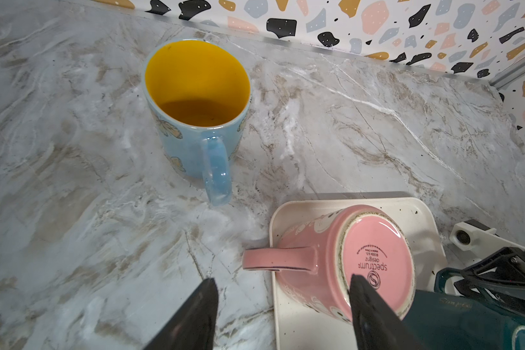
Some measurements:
Query: Do you disagree or agree: the gripper isn't to the right of the handle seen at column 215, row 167 in the wrist camera image.
Result: disagree
Query: To drag a selection box from the center of the handle to the center of the mug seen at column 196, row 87 in top-origin pixel coordinates, would the y displacement be positive or negative?
Result: negative
